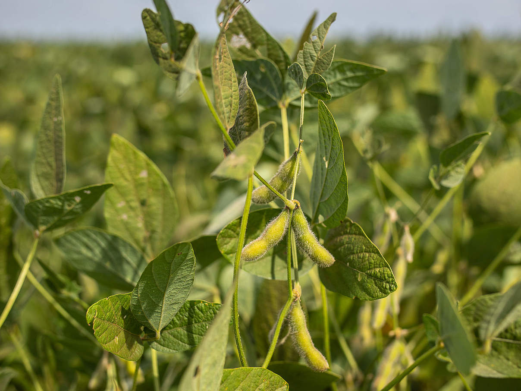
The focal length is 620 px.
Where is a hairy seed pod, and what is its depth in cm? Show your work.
Pixel: (305, 339)
Opposite edges: (291, 304), (320, 371)
Size in pixels = √((320 - 291)² + (371 - 304)²) = 73 px
Physical size ≈ 4.2 cm
Distance = focal length · physical size / size in pixels = 620 · 4.2 / 73 = 35.7 cm
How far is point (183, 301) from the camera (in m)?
0.36
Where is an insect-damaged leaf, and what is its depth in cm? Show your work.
Pixel: (328, 173)
Opposite edges: (321, 100), (330, 227)
Size in pixels = √((330 - 321)² + (227 - 100)²) = 127 px
Physical size ≈ 7.5 cm
Distance = focal length · physical size / size in pixels = 620 · 7.5 / 127 = 36.6 cm
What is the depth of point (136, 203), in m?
0.47
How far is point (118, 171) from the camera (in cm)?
46.5
